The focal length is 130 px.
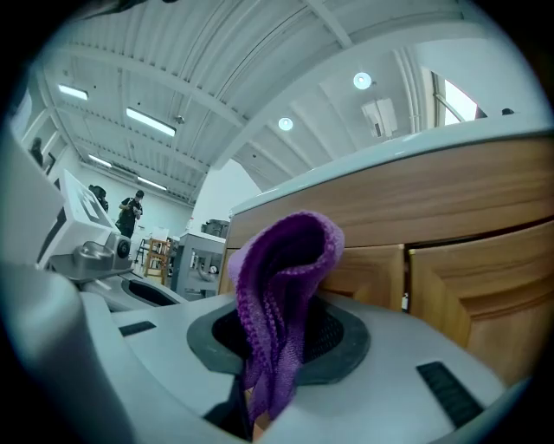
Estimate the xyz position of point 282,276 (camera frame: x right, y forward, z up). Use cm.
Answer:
(0.2, 7.3, -3.1)

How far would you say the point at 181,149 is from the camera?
248.6cm

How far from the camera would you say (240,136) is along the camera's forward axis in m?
2.177

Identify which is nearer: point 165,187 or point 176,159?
point 176,159

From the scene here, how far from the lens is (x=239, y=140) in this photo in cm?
226.0

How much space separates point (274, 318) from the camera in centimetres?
7.0

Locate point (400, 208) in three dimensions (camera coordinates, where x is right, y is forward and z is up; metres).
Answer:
(0.089, 0.076, 0.011)

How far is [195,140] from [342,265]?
3477 mm

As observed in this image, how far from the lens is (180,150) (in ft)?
8.191

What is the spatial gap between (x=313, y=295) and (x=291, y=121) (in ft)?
16.067

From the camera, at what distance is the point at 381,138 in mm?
3663

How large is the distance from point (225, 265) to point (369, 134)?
19.195ft

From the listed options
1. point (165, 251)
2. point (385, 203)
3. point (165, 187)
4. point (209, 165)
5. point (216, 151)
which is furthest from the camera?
point (165, 187)

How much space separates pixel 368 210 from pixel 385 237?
0.084 feet

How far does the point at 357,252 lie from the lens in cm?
9.1

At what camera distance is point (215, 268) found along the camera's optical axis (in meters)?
2.182

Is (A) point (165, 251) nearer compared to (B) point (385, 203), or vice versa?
(B) point (385, 203)

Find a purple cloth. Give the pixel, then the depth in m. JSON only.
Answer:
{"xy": [281, 303], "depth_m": 0.074}
